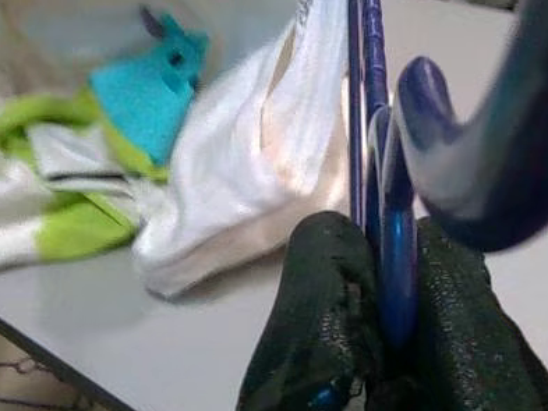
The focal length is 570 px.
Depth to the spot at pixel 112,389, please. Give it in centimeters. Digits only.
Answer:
26.5
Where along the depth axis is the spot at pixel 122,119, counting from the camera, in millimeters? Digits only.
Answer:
331
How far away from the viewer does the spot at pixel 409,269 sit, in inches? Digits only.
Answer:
2.7
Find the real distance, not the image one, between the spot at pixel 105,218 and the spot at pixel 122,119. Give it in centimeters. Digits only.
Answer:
5.7
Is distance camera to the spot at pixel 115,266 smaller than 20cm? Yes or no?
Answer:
no
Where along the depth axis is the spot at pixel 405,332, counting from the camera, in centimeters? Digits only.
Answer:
6.6
